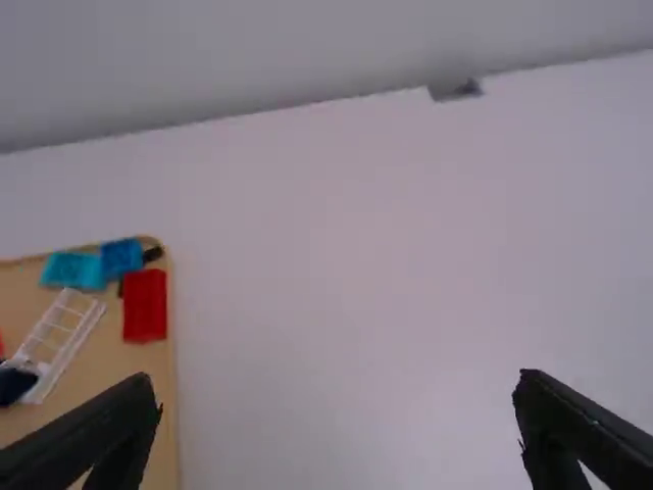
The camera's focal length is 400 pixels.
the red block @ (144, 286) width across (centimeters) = 4
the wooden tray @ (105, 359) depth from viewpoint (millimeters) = 357
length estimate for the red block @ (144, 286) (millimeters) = 67
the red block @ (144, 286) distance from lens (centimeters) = 37
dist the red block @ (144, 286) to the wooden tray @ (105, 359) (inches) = 3
